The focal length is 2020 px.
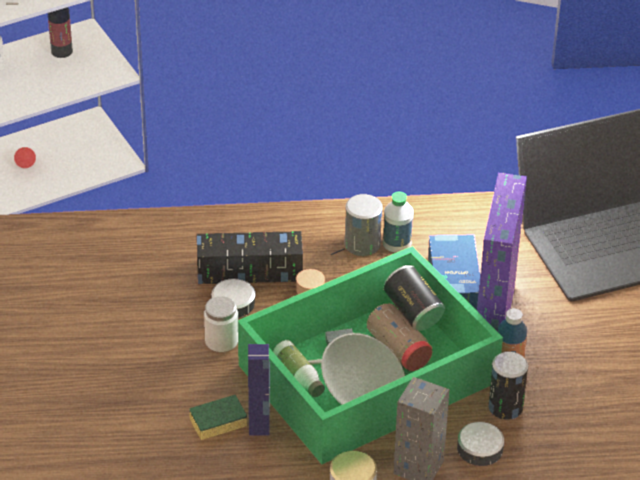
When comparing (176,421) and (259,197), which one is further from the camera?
(259,197)

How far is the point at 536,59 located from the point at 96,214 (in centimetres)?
224.6

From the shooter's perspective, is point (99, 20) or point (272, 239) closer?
point (272, 239)

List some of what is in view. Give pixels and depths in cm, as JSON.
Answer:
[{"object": "bottle", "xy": [299, 367], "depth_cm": 381.6}, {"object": "box", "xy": [249, 257], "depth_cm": 400.8}]

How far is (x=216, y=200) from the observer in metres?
5.586

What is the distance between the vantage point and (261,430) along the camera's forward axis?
147.14 inches

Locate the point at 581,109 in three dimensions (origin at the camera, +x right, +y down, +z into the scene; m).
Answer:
(0.767, -0.383, 5.909)

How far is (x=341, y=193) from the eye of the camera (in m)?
5.615

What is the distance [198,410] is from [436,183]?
2.034 meters

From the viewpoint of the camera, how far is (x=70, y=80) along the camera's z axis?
17.883ft

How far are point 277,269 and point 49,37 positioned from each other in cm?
180.7

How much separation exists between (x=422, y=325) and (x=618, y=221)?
0.576 m

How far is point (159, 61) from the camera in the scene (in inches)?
238.46

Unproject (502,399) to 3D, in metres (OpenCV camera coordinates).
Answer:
(0.339, 0.296, 3.746)

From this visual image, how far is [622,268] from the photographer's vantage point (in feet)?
13.396

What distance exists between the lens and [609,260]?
161.44 inches

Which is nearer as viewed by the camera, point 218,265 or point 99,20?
point 218,265

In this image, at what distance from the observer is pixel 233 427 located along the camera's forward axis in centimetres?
375.0
